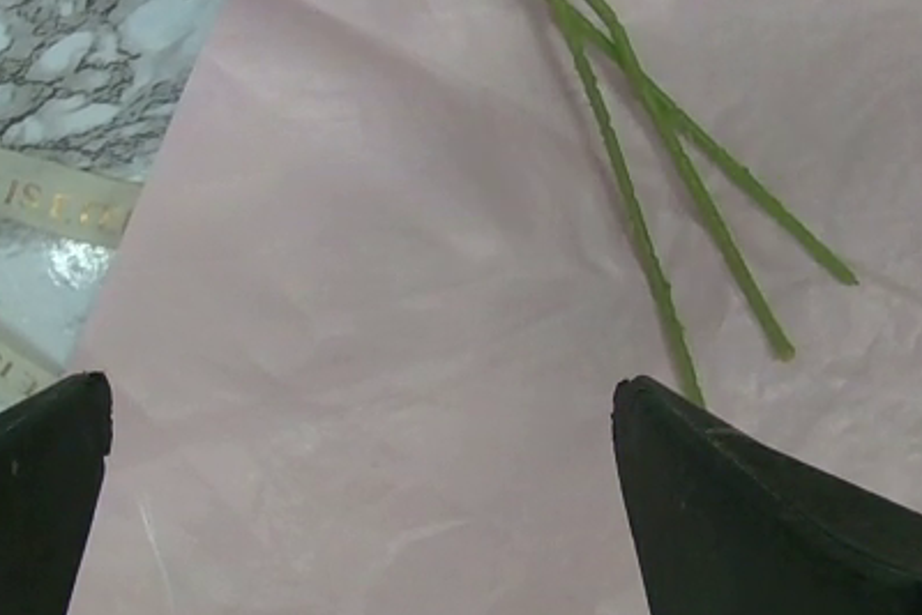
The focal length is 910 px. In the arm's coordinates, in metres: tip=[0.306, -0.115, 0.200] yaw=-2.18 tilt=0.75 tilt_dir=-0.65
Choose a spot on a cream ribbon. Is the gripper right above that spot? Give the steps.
Cream ribbon: pixel (49, 196)
Where the gripper would land: (358, 273)
Error right in the image ≈ -0.110 m
Error up in the image ≈ 0.028 m
Image right, in the arm's axes = (cos(yaw), sin(yaw)) = (cos(-2.18), sin(-2.18)) = (-0.572, -0.820)
Image up, in the arm's axes = (-sin(yaw), cos(yaw)) = (0.820, -0.572)
Move = error right × image right + error up × image up = -0.110 × (-0.572, -0.820) + 0.028 × (0.820, -0.572) = (0.086, 0.074) m
Goal = tip + move = (0.306, -0.115) + (0.086, 0.074) = (0.392, -0.041) m
Length of the move = √(0.086² + 0.074²) = 0.113 m
Lined up (within 0.02 m)? 0.113 ≥ 0.02, so no
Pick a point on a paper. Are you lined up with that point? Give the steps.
Paper: pixel (360, 576)
Where the gripper would land: (358, 273)
Error right in the image ≈ -0.001 m
Error up in the image ≈ -0.120 m
Image right, in the arm's axes = (cos(yaw), sin(yaw)) = (cos(-2.18), sin(-2.18)) = (-0.572, -0.820)
Image up, in the arm's axes = (-sin(yaw), cos(yaw)) = (0.820, -0.572)
Move = error right × image right + error up × image up = -0.001 × (-0.572, -0.820) + (-0.120) × (0.820, -0.572) = (-0.098, 0.069) m
Goal = tip + move = (0.306, -0.115) + (-0.098, 0.069) = (0.208, -0.046) m
Length of the move = √((-0.098)² + 0.069²) = 0.120 m
Lined up (within 0.02 m)? 0.120 ≥ 0.02, so no
